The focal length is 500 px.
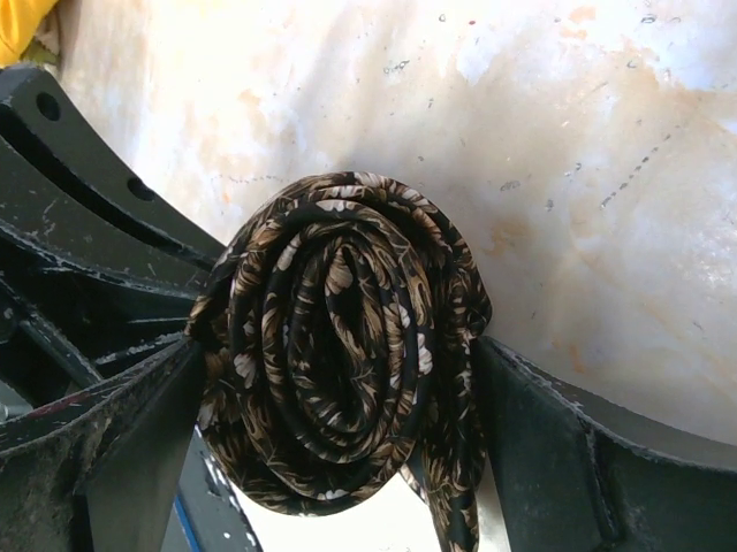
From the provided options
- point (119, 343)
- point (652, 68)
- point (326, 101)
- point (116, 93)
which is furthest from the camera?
point (116, 93)

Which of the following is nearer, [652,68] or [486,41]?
[652,68]

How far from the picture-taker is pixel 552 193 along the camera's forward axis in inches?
5.31

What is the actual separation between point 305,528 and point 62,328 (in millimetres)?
141

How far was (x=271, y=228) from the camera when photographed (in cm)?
13.5

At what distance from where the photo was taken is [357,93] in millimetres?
186

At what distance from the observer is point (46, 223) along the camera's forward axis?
0.12 metres

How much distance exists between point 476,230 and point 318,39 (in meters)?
0.11

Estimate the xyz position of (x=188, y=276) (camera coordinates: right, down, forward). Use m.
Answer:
(-0.055, 0.000, 0.149)

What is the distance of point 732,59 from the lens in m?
0.11

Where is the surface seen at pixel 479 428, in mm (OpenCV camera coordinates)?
(29, 40, 131)

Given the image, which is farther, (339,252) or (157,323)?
(157,323)

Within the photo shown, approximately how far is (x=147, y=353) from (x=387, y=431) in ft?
0.28

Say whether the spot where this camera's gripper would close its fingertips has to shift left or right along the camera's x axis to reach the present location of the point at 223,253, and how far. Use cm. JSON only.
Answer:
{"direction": "left", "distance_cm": 3.4}

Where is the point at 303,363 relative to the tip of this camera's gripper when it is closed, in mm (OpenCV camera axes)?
(-8, 2, -15)

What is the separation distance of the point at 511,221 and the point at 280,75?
133 mm

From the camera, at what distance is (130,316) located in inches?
6.31

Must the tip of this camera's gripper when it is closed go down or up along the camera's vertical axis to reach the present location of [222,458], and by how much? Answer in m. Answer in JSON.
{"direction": "down", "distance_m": 0.029}

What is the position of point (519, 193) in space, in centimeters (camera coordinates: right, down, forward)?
(4.2, -2.3, 14.1)

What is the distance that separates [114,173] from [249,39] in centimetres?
12.4

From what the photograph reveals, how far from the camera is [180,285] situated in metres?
0.15

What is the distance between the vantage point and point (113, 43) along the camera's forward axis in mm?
372

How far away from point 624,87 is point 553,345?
0.07 metres

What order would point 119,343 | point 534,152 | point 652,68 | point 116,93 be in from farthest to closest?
point 116,93 → point 119,343 → point 534,152 → point 652,68

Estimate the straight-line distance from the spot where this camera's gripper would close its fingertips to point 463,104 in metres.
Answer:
0.08

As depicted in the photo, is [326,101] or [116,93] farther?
[116,93]

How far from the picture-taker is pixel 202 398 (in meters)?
0.14
